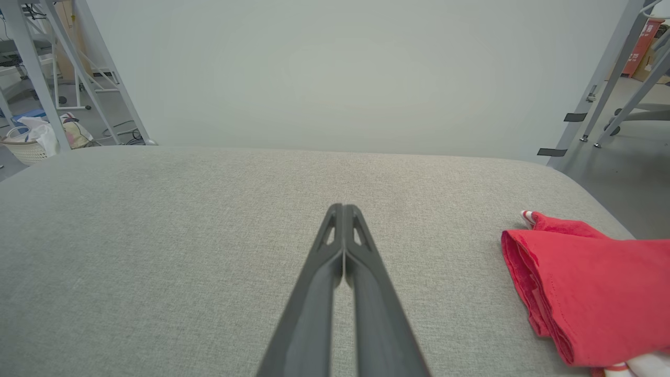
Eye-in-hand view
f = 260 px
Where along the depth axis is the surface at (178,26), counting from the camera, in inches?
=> ~23.4in
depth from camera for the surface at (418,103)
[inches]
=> ~24.3in
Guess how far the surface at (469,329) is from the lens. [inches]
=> ~8.7in
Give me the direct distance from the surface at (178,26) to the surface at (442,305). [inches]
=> ~30.3in
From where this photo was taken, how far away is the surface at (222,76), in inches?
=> ~25.8in
